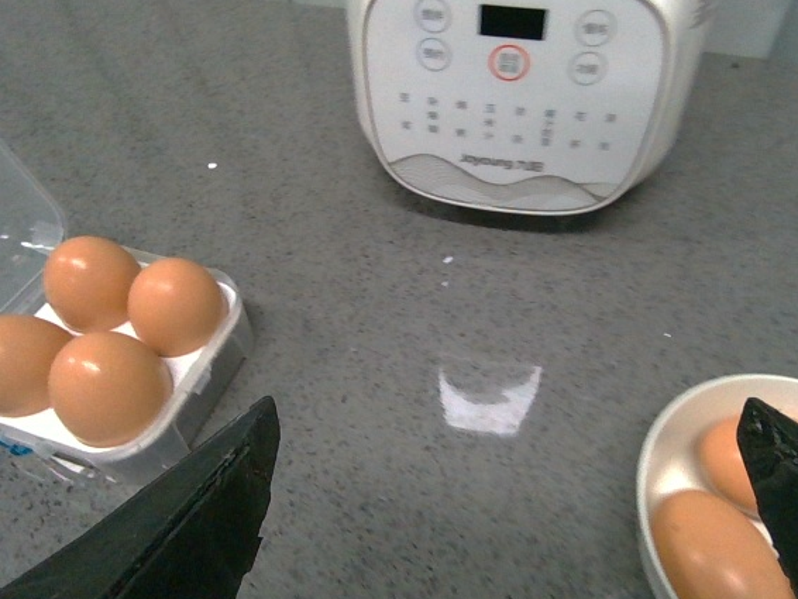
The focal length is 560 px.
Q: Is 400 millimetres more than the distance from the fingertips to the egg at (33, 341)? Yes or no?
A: Yes.
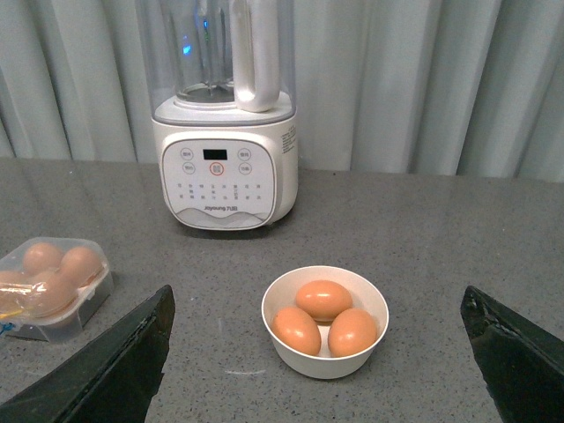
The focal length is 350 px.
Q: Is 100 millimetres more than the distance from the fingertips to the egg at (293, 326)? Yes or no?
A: No.
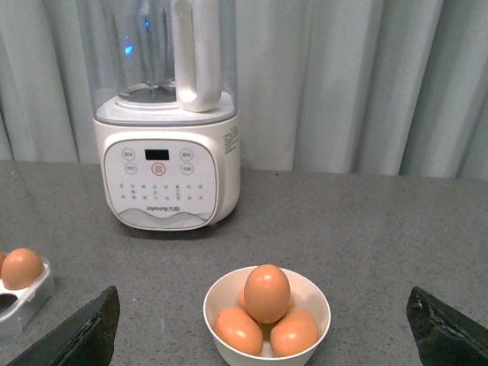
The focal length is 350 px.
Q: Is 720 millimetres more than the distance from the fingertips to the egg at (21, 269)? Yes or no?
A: Yes.
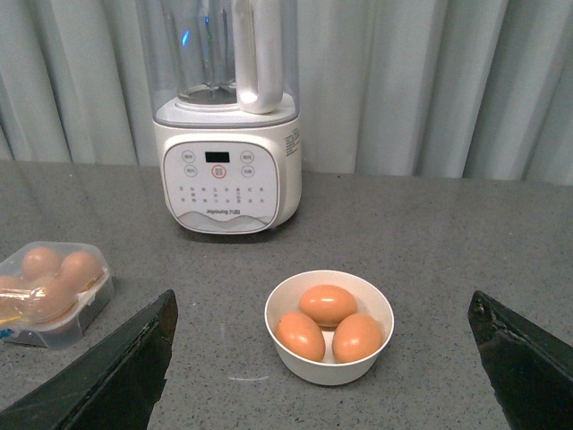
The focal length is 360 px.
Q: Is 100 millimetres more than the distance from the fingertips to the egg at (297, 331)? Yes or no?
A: No.
